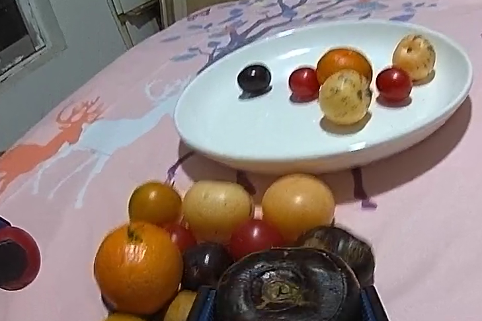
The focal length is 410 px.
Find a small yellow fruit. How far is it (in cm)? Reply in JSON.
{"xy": [412, 55], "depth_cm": 32.8}
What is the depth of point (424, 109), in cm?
30.6
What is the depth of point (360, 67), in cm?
31.9
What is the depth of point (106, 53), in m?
1.50
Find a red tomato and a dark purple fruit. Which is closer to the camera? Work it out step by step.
Red tomato: at (254, 234), depth ≈ 21.4 cm
Dark purple fruit: at (287, 312), depth ≈ 10.6 cm
Depths: 10.6 < 21.4
Closer: dark purple fruit
